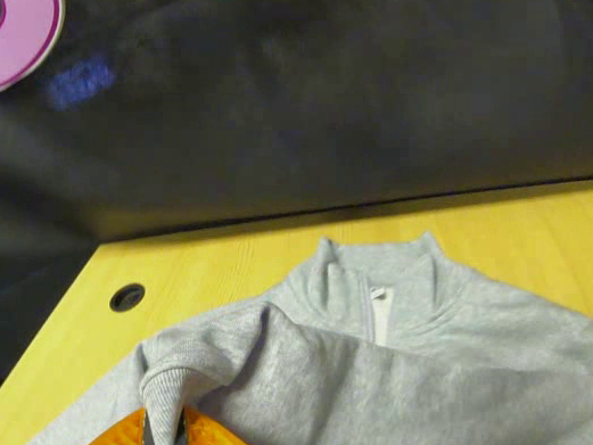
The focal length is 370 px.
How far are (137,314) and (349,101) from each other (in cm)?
39.1

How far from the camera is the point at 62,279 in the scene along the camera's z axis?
0.52 m

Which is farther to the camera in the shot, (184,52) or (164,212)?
(164,212)

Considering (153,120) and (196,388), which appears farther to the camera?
(153,120)

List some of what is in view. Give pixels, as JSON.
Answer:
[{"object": "yellow table", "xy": [573, 230]}, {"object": "grey garment", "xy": [436, 408]}]

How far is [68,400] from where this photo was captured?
1.009ft

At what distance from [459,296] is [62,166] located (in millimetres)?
493

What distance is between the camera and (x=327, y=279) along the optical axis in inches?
14.92

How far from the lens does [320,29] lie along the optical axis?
330mm

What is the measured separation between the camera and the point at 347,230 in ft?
1.55

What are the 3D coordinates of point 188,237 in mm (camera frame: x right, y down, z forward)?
(-167, 26, 548)

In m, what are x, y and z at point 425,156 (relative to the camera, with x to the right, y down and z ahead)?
(0.160, -0.089, 0.417)

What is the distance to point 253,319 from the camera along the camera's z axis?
17.7cm

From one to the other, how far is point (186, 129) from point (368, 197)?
24.0 centimetres

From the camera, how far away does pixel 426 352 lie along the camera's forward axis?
0.29 meters

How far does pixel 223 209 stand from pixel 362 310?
0.797 feet

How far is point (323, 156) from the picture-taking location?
42.6 cm
